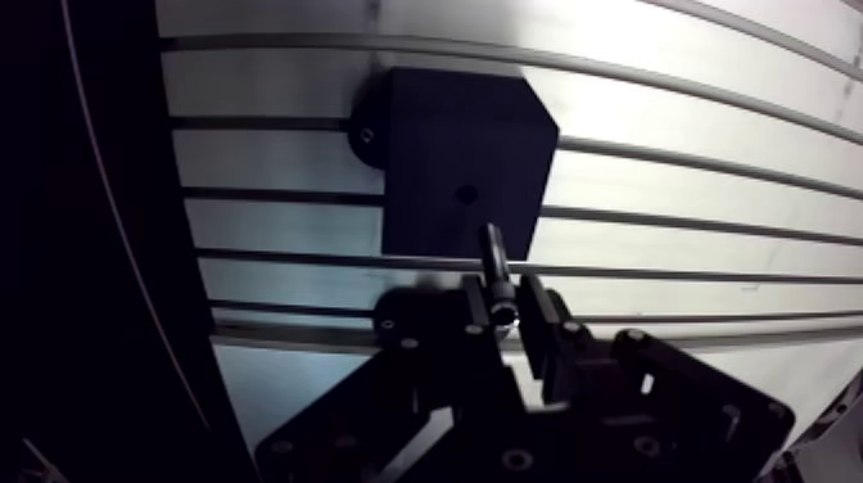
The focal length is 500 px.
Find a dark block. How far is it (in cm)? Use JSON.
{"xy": [466, 161], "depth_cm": 21.2}
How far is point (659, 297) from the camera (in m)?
0.366
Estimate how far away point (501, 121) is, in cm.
20.6
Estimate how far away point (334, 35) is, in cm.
24.5
